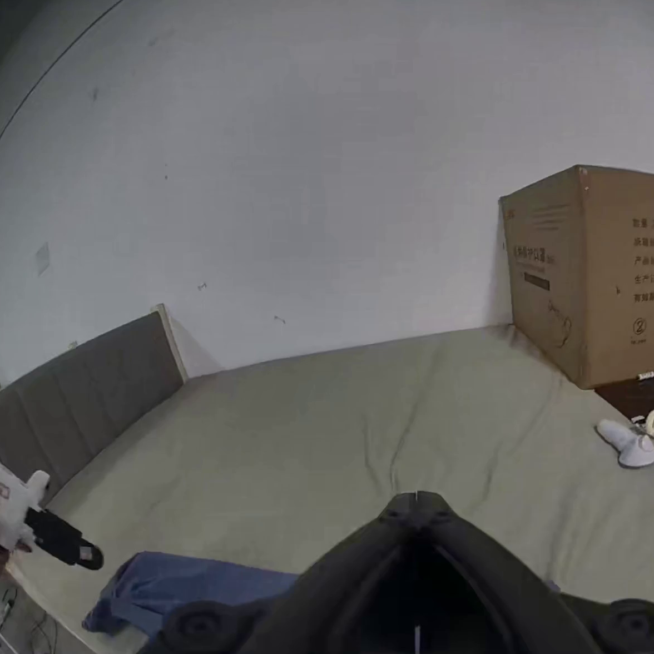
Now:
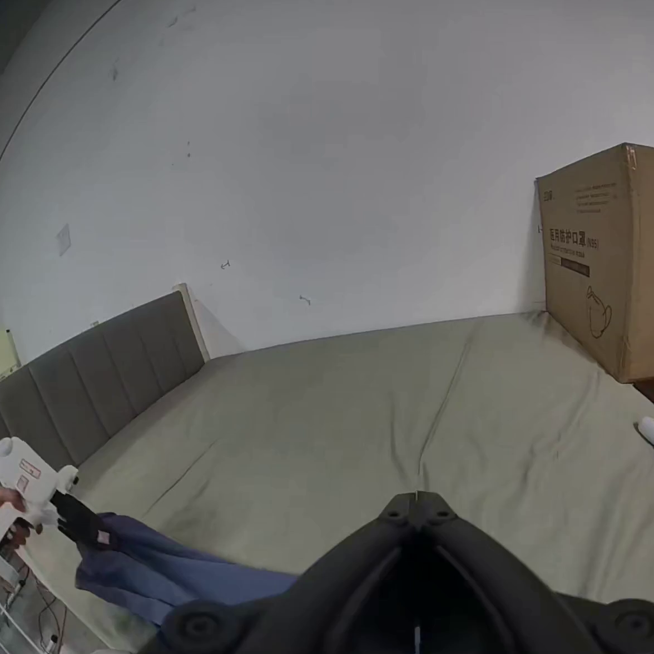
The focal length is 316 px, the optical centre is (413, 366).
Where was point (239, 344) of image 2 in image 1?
[217, 363]
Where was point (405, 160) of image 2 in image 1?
[375, 183]
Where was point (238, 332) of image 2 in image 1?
[216, 351]
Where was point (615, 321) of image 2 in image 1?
[575, 331]
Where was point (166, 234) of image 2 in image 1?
[144, 254]
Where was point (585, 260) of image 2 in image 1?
[545, 275]
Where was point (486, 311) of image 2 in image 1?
[455, 326]
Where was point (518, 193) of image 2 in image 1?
[483, 211]
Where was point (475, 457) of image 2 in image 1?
[442, 463]
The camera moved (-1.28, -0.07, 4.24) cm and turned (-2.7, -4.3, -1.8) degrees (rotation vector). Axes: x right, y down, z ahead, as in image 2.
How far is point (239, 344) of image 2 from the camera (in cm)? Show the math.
Same point in image 1: (217, 363)
Lens distortion: too large to triangulate
Depth: about 130.0 cm
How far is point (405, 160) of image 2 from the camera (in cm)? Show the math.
Same point in image 1: (375, 183)
Lens distortion: too large to triangulate
Depth: about 96.6 cm
